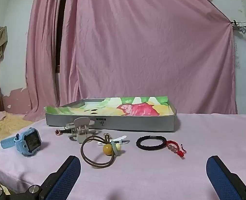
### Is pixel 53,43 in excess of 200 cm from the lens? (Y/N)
N

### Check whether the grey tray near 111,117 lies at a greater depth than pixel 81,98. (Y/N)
N

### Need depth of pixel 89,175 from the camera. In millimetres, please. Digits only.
176

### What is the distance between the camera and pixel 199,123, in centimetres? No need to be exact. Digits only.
35

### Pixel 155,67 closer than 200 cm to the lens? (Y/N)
Y

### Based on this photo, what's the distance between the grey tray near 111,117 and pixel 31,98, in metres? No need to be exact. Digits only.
1.86

